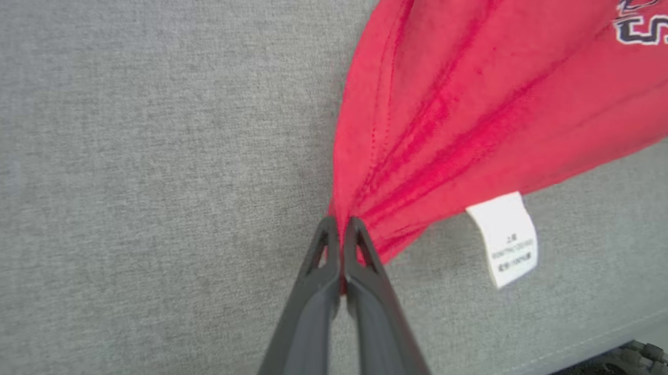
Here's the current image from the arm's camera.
In terms of distance from the camera, by what margin does the surface at <664, 200> exceed the surface at <135, 45>? Round it.
5 centimetres.
The surface at <106, 255> is less than 7 centimetres from camera, true?
Nope.
distance from camera to the surface at <518, 151>? Round it.
14 centimetres.
